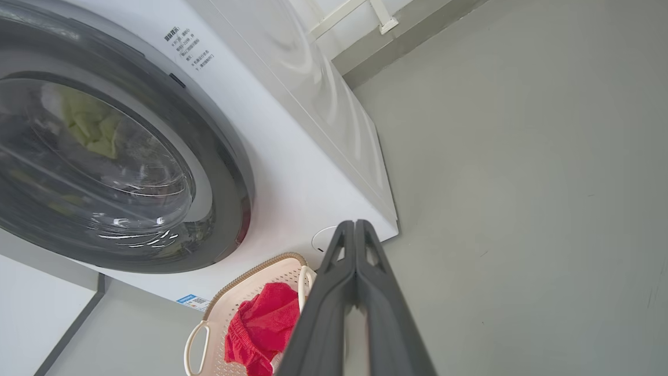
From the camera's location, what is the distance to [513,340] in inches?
14.17

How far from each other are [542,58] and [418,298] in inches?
23.42

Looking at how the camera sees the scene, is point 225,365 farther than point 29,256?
No

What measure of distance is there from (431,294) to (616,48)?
0.59 metres

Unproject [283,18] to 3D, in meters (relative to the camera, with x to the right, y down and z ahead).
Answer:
(-0.092, -0.310, 0.515)

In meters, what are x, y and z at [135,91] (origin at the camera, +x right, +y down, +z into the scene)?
(-0.203, -0.098, 0.291)

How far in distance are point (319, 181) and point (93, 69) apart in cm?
28.9

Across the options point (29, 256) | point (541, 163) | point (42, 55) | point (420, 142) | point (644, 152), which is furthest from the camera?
point (29, 256)

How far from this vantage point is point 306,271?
0.47m

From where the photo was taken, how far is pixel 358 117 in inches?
26.08

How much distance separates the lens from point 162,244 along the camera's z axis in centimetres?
51.2

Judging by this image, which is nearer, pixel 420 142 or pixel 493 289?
pixel 493 289

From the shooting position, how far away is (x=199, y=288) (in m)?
0.67

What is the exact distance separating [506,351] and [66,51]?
58.9cm

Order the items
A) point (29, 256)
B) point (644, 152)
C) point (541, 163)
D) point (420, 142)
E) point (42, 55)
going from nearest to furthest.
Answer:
point (42, 55)
point (644, 152)
point (541, 163)
point (420, 142)
point (29, 256)

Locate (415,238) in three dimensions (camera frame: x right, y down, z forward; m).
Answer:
(0.156, 0.098, 0.546)

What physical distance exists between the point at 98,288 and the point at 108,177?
1405mm

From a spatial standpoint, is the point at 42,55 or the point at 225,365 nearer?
the point at 42,55

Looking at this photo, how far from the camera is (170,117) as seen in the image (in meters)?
0.31

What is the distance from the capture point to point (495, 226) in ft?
1.52

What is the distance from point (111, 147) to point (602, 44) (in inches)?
35.47

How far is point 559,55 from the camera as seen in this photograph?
58.1 centimetres

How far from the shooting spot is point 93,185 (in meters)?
0.47
